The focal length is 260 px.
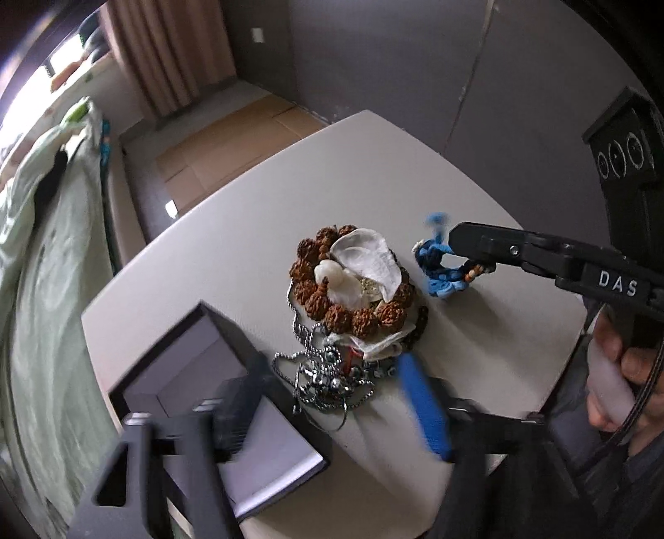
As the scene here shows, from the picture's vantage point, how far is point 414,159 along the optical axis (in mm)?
235

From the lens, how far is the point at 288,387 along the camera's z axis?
0.168 metres

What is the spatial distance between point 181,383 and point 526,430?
0.707ft

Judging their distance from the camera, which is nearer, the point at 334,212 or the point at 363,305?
the point at 363,305

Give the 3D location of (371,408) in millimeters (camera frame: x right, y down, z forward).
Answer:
(26, 84, 163)

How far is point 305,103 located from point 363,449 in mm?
1178

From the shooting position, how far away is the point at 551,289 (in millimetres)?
182

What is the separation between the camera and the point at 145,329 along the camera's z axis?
0.181m

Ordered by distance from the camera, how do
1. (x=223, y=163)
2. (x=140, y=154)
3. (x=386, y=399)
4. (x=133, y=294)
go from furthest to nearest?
(x=140, y=154), (x=223, y=163), (x=133, y=294), (x=386, y=399)

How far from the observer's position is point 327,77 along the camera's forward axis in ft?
2.214

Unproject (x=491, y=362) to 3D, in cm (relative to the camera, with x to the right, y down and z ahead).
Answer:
(12.4, 5.8, 16.8)

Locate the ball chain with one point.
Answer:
(320, 373)

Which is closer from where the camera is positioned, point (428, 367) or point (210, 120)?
point (428, 367)

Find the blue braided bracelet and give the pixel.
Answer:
(438, 270)

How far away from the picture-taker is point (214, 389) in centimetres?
16.3

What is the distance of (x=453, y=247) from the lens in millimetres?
130

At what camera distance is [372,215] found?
214 millimetres

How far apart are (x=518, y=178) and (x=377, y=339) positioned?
22.32 inches

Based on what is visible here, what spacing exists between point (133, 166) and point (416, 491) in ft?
4.949
